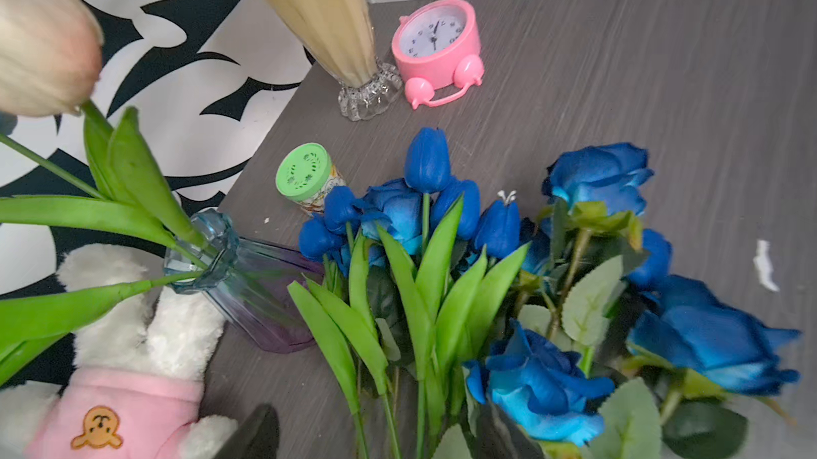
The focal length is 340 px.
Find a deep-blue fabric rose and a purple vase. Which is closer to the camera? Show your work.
Deep-blue fabric rose: at (699, 333), depth ≈ 18.0 cm
Purple vase: at (251, 272), depth ≈ 25.1 cm
Comparison: 18.0 < 25.1
Closer: deep-blue fabric rose
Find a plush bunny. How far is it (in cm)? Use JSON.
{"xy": [116, 442], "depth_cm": 28.3}
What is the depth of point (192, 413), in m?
0.322
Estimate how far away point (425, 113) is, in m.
0.410
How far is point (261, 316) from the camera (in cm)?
26.7
